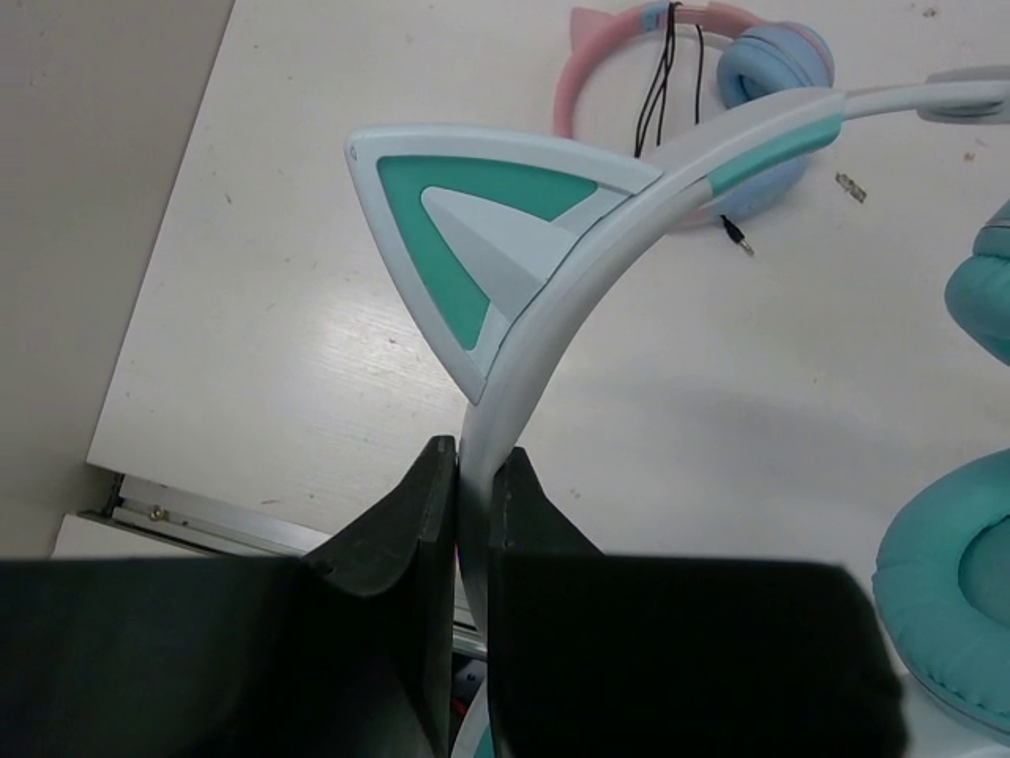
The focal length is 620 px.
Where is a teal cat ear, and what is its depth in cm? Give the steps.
Location: (475, 212)
Edges: (371, 129), (552, 275)
Size in pixels = √((552 - 371)² + (275 - 129)²) = 233 px
Physical size ≈ 4.1 cm
Distance = focal length · physical size / size in pixels = 620 · 4.1 / 233 = 10.9 cm
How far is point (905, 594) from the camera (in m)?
0.16
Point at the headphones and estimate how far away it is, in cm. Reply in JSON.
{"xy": [774, 56], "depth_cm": 43.7}
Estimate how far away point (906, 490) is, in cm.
48.3
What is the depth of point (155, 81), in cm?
46.8
